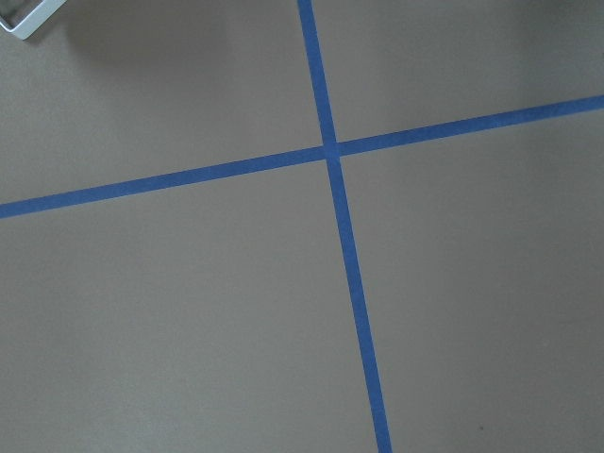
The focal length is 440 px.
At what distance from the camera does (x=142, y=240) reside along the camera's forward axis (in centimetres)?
31.8

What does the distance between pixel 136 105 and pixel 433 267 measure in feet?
0.800

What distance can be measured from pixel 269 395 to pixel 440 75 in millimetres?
262

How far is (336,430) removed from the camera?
1.057 ft

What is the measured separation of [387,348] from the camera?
0.320 meters

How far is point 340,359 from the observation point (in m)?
0.320

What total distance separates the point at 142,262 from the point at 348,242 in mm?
151

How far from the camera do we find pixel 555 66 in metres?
0.312

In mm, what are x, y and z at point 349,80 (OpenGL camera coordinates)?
(34, 106, -314)

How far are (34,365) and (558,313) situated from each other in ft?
1.263

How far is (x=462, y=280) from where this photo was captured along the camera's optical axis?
12.50 inches

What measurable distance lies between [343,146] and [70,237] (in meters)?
0.208

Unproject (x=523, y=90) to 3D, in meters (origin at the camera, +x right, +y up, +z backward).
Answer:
(0.158, 0.099, -0.313)

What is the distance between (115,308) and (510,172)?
0.990 ft

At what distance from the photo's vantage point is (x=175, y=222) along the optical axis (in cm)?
31.8

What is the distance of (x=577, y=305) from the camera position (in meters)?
0.317

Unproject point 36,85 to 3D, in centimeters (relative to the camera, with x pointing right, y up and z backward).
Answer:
(-19.2, 10.4, -31.5)

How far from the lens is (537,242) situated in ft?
1.038
